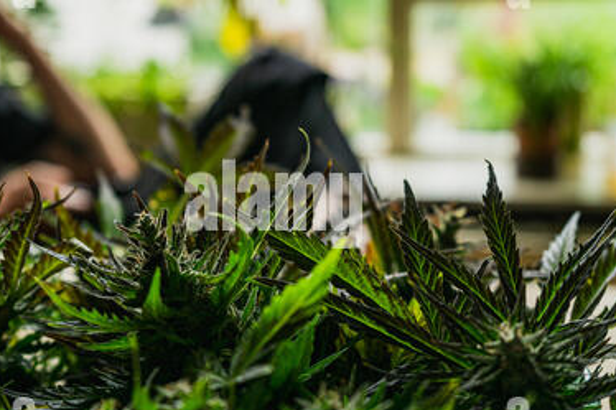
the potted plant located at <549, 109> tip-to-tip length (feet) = 0.9
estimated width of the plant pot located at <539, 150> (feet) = 0.4
